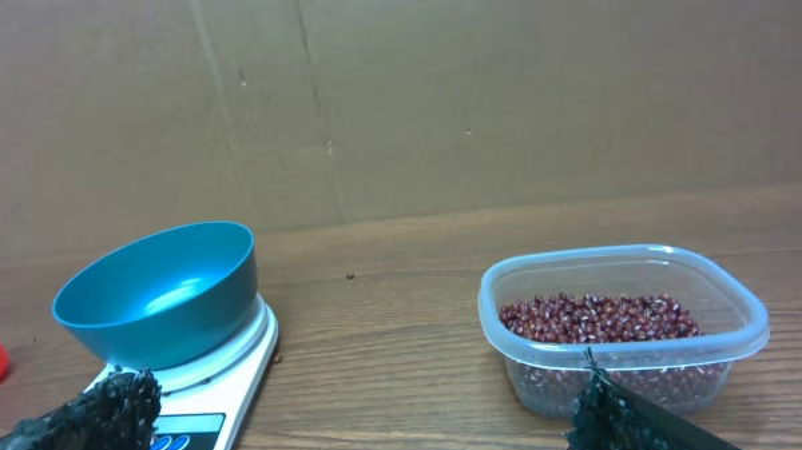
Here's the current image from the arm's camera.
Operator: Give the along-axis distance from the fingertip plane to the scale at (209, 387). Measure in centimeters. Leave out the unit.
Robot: 18.9
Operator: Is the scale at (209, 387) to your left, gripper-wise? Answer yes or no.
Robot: yes
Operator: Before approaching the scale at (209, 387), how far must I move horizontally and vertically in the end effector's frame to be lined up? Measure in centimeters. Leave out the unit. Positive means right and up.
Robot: (-12.9, -17.8)
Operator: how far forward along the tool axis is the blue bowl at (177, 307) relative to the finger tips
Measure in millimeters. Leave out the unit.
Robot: 188
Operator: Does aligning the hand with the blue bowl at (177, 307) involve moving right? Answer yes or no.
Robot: no
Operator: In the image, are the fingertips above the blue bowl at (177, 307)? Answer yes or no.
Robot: no
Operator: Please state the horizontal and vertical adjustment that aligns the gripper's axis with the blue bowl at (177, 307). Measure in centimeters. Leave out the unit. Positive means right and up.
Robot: (-14.0, -10.3)
